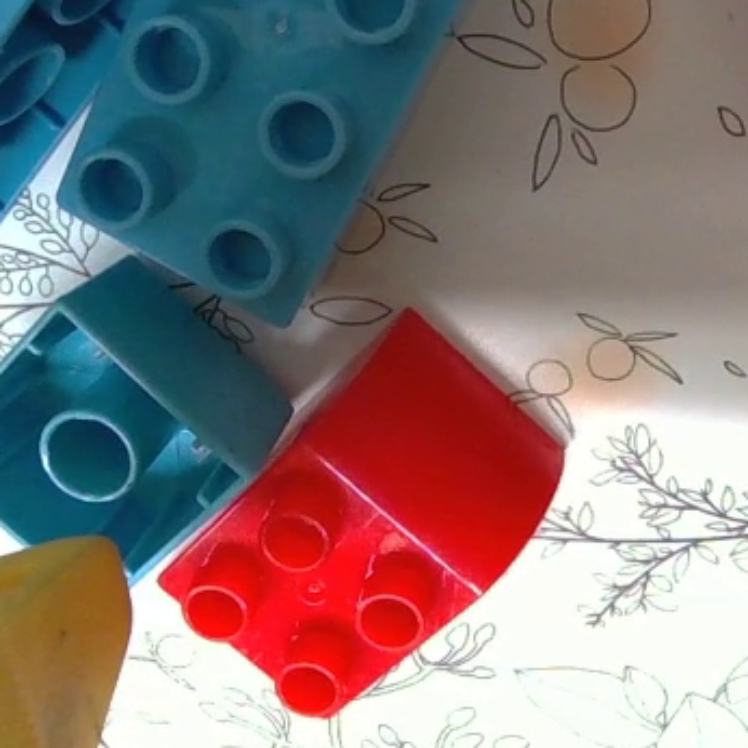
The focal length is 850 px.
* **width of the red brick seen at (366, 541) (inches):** 1.2
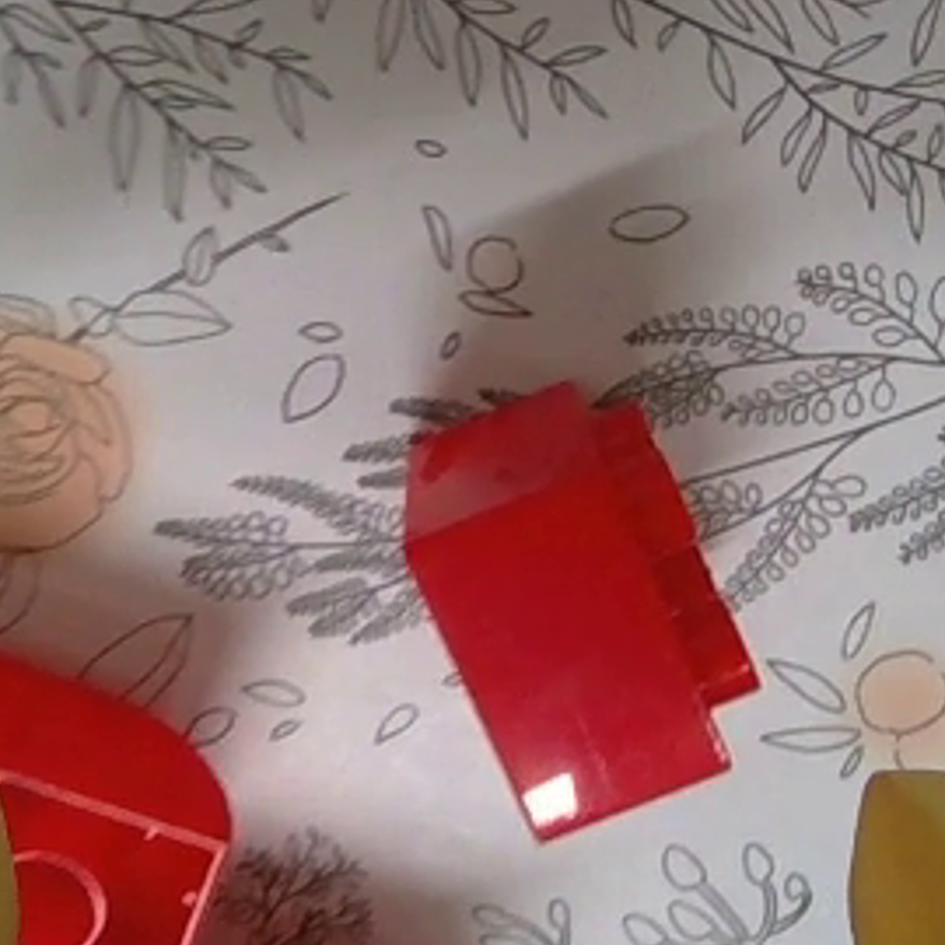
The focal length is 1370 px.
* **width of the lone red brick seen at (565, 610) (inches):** 1.0
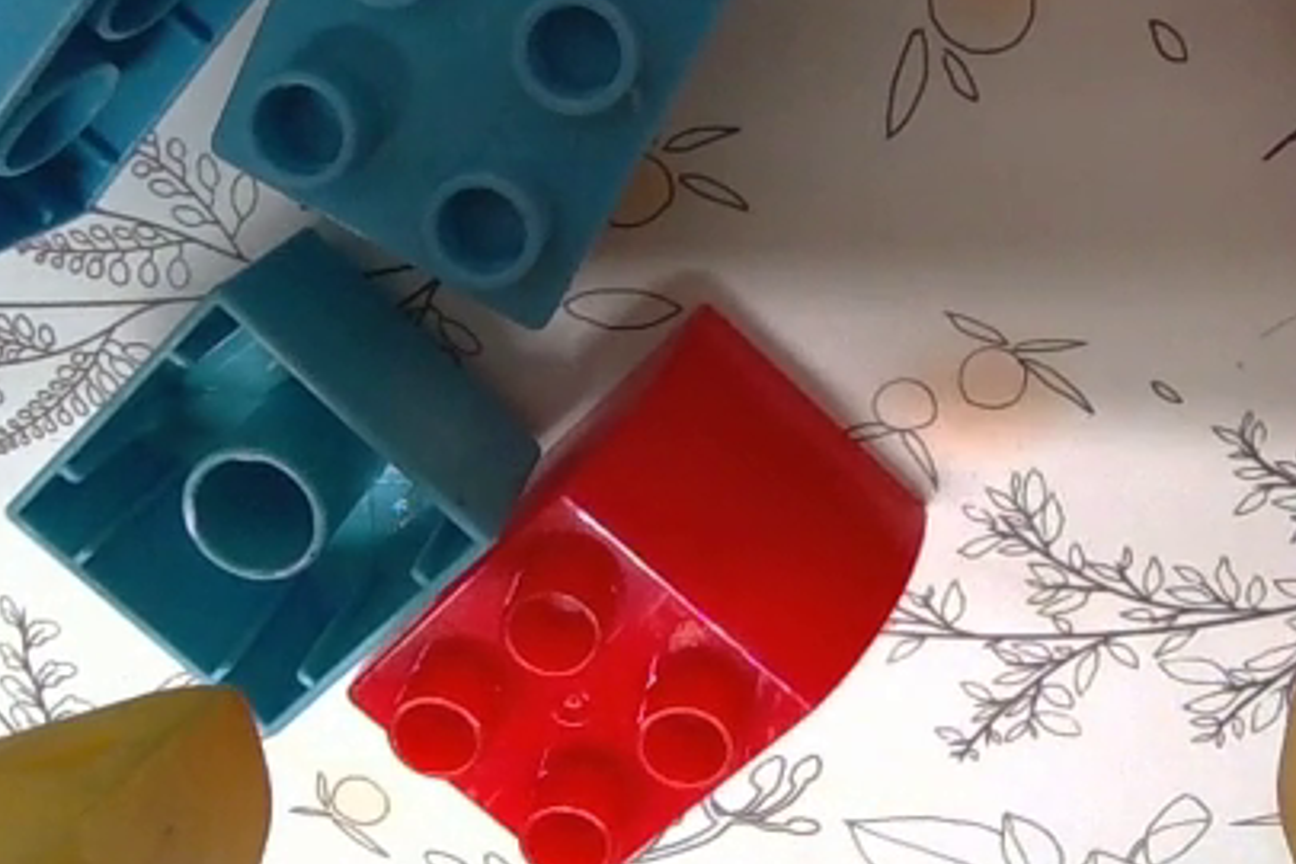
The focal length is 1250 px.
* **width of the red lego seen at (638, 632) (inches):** 1.3
